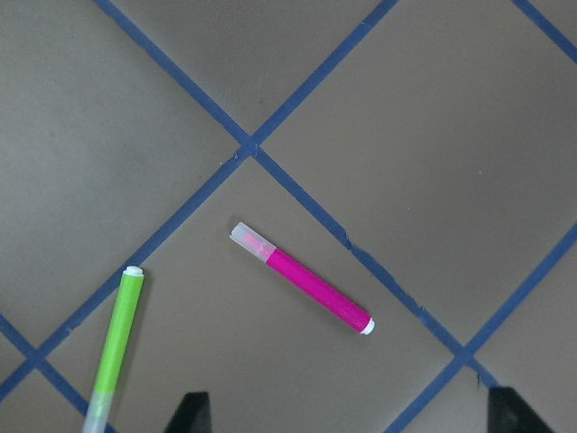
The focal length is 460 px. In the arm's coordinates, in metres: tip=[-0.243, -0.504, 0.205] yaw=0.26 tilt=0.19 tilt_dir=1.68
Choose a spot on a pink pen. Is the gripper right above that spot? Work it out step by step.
Pink pen: at (244, 235)
Where the gripper would land: (322, 327)
Gap right in the image ≈ -0.060 m
Gap up in the image ≈ 0.075 m
Image right, in the arm's axes = (cos(yaw), sin(yaw)) = (cos(0.26), sin(0.26)) = (0.966, 0.257)
Image up, in the arm's axes = (-sin(yaw), cos(yaw)) = (-0.257, 0.966)
Move = gap right * image right + gap up * image up = -0.060 * (0.966, 0.257) + 0.075 * (-0.257, 0.966) = (-0.077, 0.057) m
Target = tip + move = (-0.243, -0.504) + (-0.077, 0.057) = (-0.320, -0.447) m
Distance to move = sqrt((-0.077)^2 + 0.057^2) = 0.096 m
Lined up (within 0.02 m)? 0.096 >= 0.02, so no
